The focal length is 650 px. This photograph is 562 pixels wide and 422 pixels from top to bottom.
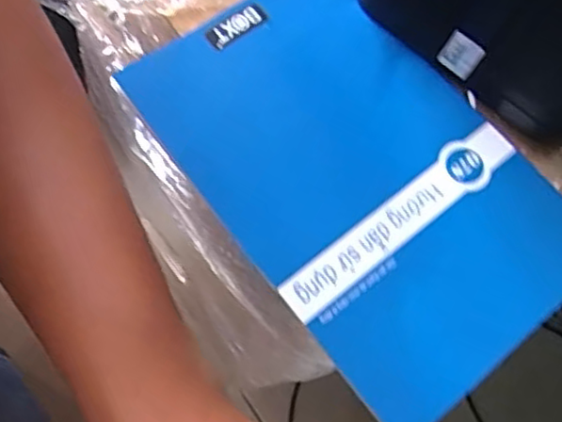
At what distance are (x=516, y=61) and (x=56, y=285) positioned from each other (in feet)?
1.084

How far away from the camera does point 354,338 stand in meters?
0.289

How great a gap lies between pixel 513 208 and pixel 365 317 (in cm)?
9.1

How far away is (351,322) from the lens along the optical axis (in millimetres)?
291

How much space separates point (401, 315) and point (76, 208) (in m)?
0.148

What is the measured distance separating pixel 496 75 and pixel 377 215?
201 mm

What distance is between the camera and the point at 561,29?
40.0cm

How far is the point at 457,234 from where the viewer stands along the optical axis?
1.033ft

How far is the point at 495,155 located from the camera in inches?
12.97

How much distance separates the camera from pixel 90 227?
0.863ft

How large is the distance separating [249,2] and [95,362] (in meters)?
0.197

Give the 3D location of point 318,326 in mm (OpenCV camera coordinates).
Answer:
(16, 50, 288)

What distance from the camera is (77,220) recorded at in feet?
0.855

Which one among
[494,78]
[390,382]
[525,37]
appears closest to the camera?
[390,382]

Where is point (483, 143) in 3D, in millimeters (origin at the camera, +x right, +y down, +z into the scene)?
(99, -33, 331)

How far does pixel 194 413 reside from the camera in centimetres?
23.5

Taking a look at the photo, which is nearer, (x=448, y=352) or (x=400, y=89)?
(x=448, y=352)

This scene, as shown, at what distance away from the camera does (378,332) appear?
292mm

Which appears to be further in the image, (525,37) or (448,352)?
(525,37)

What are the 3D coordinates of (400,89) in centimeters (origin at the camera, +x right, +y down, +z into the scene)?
(5.9, -6.1, 33.1)

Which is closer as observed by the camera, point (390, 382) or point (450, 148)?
point (390, 382)

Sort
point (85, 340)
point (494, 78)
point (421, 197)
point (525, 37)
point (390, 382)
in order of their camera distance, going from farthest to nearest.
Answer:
point (494, 78) > point (525, 37) > point (421, 197) > point (390, 382) > point (85, 340)

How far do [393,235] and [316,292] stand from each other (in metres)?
0.048
